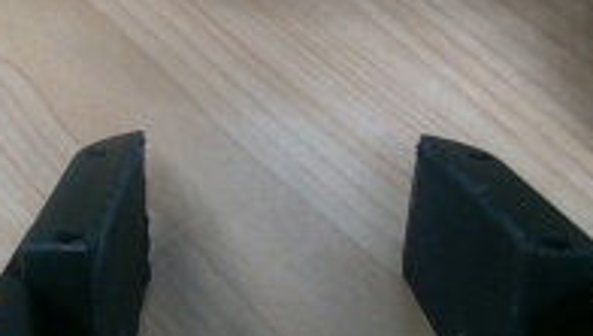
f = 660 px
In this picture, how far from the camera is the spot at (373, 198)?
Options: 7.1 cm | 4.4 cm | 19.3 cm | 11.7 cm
11.7 cm
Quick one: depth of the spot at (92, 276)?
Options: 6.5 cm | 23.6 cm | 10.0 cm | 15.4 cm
6.5 cm
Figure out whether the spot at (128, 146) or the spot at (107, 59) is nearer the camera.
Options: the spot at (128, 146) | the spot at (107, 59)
the spot at (128, 146)
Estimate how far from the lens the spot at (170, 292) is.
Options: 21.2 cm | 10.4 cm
10.4 cm
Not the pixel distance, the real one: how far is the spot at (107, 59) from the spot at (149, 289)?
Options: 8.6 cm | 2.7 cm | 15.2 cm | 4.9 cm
4.9 cm
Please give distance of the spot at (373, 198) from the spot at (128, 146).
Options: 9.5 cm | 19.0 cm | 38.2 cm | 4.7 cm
4.7 cm
